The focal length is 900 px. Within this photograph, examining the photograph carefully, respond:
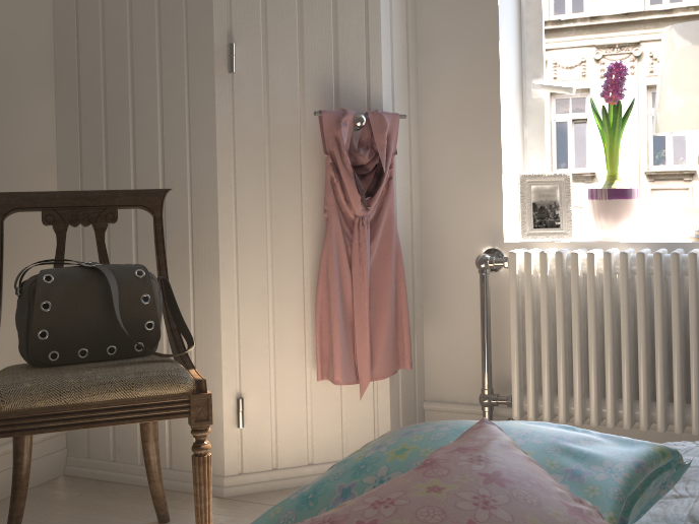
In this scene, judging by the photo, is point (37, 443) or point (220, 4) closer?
point (220, 4)

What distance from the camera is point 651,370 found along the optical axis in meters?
2.65

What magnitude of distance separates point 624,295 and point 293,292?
969mm

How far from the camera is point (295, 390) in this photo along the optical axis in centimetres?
271

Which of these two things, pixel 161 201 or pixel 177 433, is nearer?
pixel 161 201

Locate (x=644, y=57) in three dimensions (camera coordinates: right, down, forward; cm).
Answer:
(98, -68, 288)

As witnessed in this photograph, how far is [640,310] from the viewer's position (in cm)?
256

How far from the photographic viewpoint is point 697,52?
253 centimetres

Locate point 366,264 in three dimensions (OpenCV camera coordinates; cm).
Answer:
(5, 1, 268)

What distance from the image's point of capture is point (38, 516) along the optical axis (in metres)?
2.56

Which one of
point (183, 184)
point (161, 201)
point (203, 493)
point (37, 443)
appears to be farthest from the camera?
point (37, 443)

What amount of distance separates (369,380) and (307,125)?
784 millimetres

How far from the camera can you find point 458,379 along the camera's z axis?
3.01 metres

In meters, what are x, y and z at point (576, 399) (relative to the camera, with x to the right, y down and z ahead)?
(0.67, 0.41, 2.67)

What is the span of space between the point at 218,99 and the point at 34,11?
691 mm

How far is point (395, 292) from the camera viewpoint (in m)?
2.78

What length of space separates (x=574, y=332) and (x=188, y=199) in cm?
121

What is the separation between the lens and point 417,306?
300 cm

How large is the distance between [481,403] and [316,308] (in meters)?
0.63

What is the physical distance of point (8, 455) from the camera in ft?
8.95

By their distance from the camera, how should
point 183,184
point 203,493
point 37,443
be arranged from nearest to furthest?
point 203,493 < point 183,184 < point 37,443

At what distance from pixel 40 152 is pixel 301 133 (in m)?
0.82

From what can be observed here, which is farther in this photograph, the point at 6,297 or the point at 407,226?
the point at 407,226
